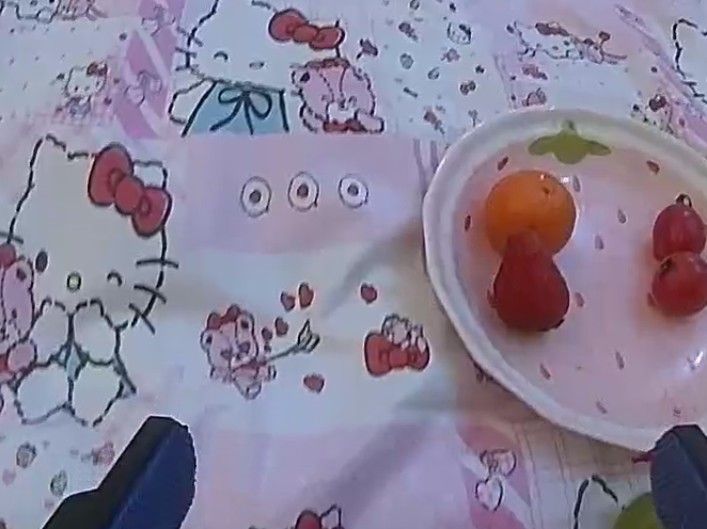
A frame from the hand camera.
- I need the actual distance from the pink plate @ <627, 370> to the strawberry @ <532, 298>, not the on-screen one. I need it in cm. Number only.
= 6.4
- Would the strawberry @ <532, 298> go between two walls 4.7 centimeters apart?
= yes
